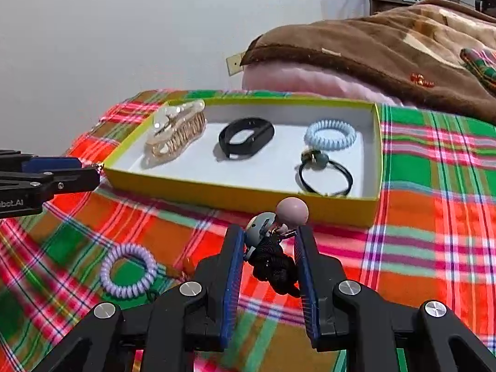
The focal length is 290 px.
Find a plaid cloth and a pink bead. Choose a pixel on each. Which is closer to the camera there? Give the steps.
Plaid cloth: at (449, 237), depth ≈ 18.8 cm
Pink bead: at (292, 212), depth ≈ 12.6 cm
Compare the depths: 12.6 < 18.8
Closer to the camera: pink bead
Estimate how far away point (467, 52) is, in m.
0.55
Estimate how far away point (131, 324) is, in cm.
6.6
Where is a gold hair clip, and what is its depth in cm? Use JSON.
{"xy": [177, 126], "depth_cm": 31.2}
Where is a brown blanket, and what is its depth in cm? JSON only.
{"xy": [393, 45], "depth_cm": 56.3}
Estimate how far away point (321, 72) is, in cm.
49.8
